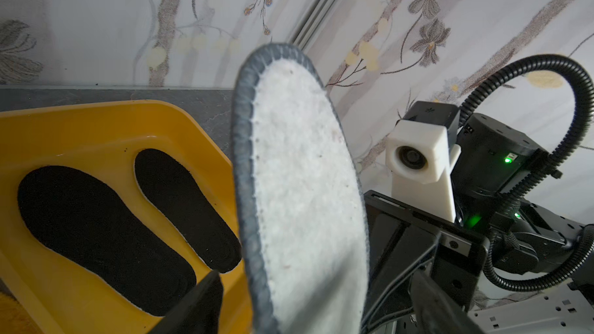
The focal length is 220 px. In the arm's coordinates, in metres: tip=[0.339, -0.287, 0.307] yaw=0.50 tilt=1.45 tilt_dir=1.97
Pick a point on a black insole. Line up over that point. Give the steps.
Black insole: pixel (169, 186)
Where the gripper would land: (319, 282)
Offset right in the picture ≈ -0.098 m
Offset up in the picture ≈ 0.213 m
Picture right, in the arm's axes = (cos(yaw), sin(yaw)) = (cos(0.50), sin(0.50)) = (0.878, 0.479)
Picture up, in the arm's axes = (-sin(yaw), cos(yaw)) = (-0.479, 0.878)
Move = offset right · picture right + offset up · picture up = -0.098 · (0.878, 0.479) + 0.213 · (-0.479, 0.878) = (-0.188, 0.140) m
Goal = tip + move = (0.339, -0.287) + (-0.188, 0.140) = (0.151, -0.147) m
Length of the move = √((-0.188)² + 0.140²) = 0.234 m
Lined up already (within 0.02 m)? 0.234 ≥ 0.02, so no
